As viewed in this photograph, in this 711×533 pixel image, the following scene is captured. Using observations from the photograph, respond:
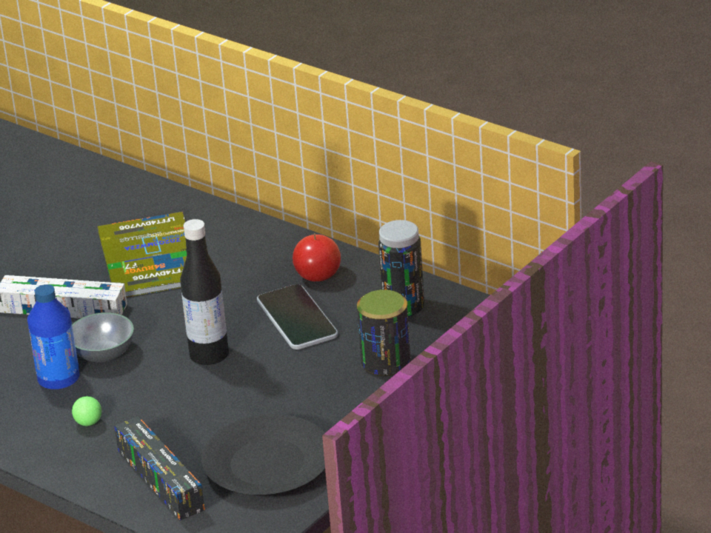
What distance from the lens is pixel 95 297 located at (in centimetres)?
379.1

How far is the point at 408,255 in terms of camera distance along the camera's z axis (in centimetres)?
369.8

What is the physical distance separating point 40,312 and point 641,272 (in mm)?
878

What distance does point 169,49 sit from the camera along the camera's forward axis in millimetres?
4074

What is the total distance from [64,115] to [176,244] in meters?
0.499

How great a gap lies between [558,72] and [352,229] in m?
1.773

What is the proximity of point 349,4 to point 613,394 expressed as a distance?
263.2 centimetres

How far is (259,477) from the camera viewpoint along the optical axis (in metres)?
3.449

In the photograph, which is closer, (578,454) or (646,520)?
(578,454)

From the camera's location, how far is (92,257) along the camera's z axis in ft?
13.003

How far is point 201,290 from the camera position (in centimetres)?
361.7

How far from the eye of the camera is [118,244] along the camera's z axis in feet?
13.022

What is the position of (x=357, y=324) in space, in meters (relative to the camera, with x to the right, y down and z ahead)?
(0.003, 0.089, 3.755)

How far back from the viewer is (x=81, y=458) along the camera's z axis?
3.518 m

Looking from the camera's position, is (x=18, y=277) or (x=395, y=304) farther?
(x=18, y=277)

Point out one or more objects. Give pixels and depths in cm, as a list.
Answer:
- box [67,294]: 380.3 cm
- can [384,332]: 359.0 cm

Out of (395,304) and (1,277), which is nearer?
(395,304)

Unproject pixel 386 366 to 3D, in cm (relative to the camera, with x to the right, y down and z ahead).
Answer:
(4.5, 14.8, 362.4)
